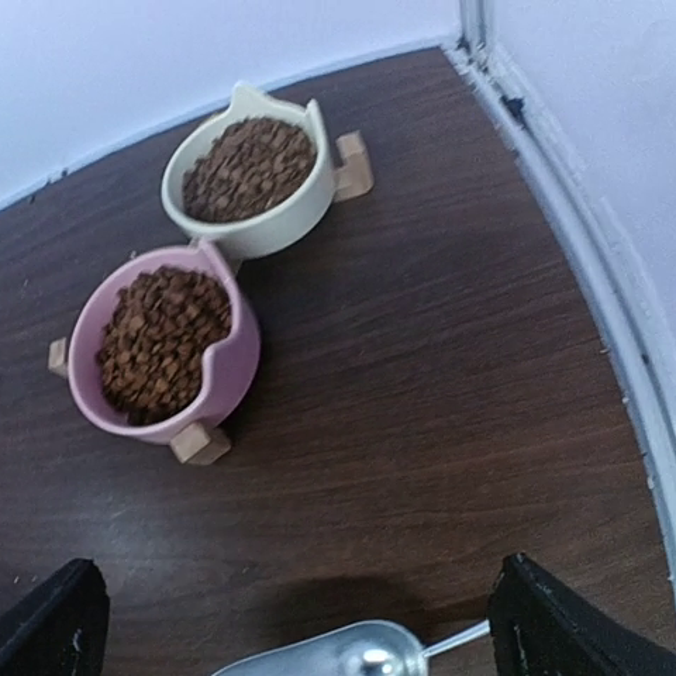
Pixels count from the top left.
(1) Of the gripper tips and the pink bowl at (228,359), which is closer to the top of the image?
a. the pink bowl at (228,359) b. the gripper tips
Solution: a
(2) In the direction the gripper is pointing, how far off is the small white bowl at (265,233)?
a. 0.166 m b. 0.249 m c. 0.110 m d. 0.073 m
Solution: b
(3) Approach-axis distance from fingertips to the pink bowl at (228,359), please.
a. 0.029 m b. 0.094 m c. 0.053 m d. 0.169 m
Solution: d
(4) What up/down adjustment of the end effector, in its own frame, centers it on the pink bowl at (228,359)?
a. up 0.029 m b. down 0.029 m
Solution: b
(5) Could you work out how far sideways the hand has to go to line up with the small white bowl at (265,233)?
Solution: Left 0.019 m
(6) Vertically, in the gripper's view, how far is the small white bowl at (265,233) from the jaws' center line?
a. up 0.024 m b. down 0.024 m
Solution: a
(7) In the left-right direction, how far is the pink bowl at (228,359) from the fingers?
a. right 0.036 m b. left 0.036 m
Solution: b
